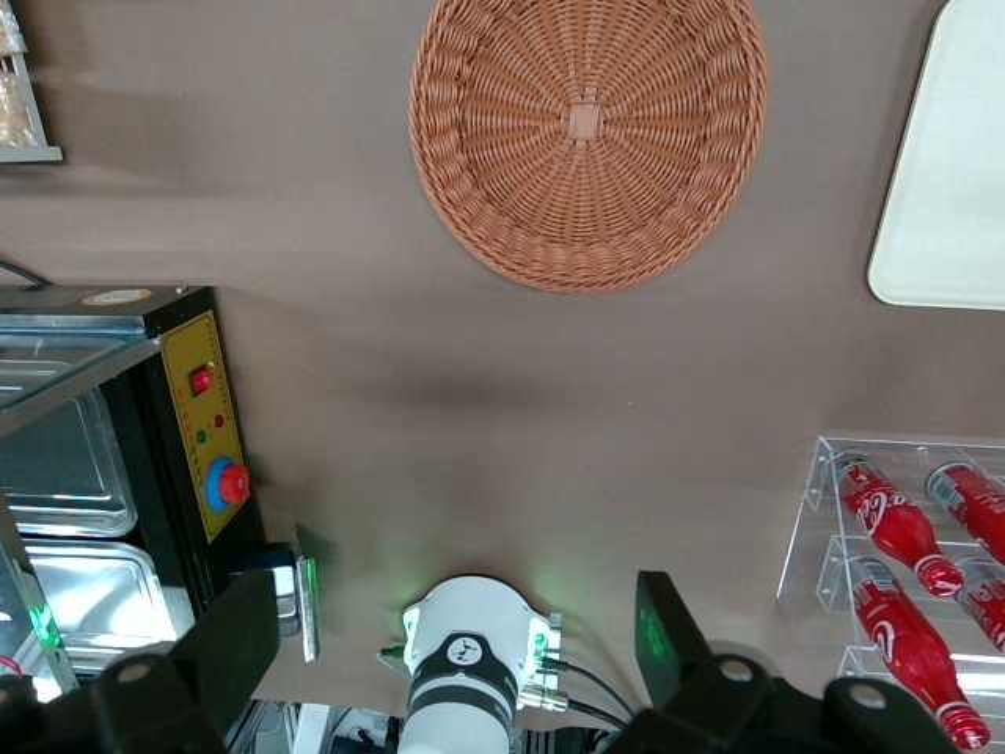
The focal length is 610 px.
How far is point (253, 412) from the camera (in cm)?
70.3
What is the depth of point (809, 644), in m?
0.759
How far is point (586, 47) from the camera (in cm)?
52.3
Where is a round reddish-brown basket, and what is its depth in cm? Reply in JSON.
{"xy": [588, 129], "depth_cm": 54.7}
